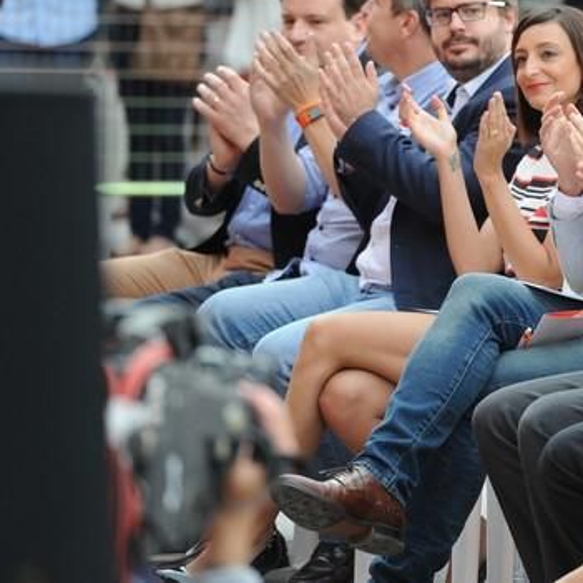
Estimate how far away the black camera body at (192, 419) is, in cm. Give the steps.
Edges: (123, 301), (151, 567)
True size ≈ 38.9 cm
Apparent size = √((151 − 123)² + (567 − 301)²) = 267 px
Focal length ≈ 4770 px
Distance from the camera = focal length × true size ÷ apparent size = 4770 × 38.9 ÷ 267 = 695.0 cm
